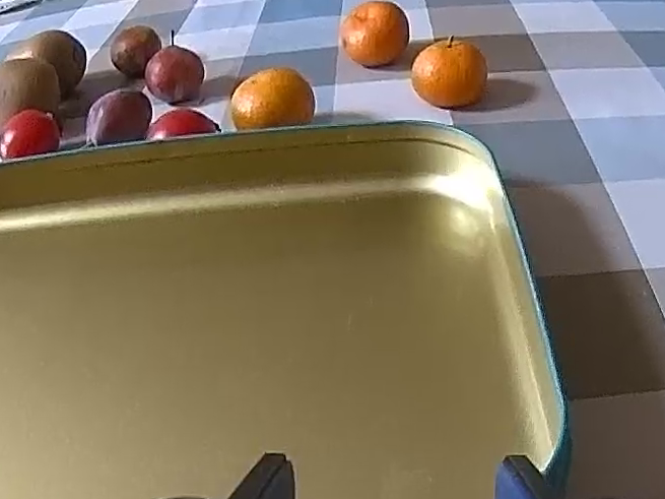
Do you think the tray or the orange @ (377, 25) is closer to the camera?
Closer: the tray
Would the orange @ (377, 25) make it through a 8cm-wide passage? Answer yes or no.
yes
